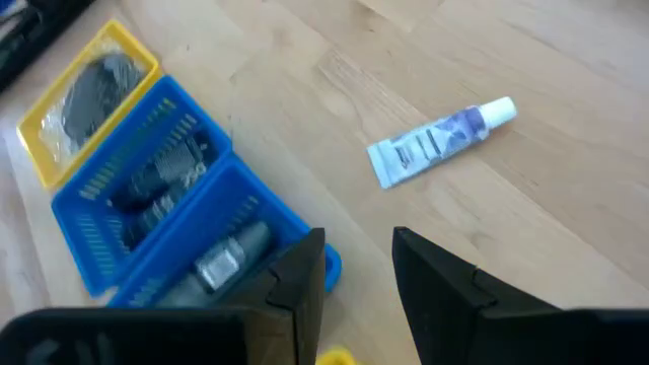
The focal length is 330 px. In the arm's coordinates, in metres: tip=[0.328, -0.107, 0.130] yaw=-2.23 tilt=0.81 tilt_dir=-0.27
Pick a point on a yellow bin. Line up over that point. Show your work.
Yellow bin: pixel (55, 173)
Going straight down, the gripper lands at: (411, 278)
Gap right in the picture ~ -0.307 m
Gap up in the picture ~ 0.097 m
Picture right, in the arm's axes = (cos(yaw), sin(yaw)) = (cos(-2.23), sin(-2.23)) = (-0.612, -0.790)
Picture up, in the arm's axes = (-sin(yaw), cos(yaw)) = (0.790, -0.612)
Move = gap right * picture right + gap up * picture up = -0.307 * (-0.612, -0.790) + 0.097 * (0.790, -0.612) = (0.265, 0.183) m
Target = tip + move = (0.328, -0.107) + (0.265, 0.183) = (0.593, 0.076) m
Length of the move = sqrt(0.265**2 + 0.183**2) = 0.322 m
Lined up to begin with (within 0.02 m)? 0.322 >= 0.02, so no
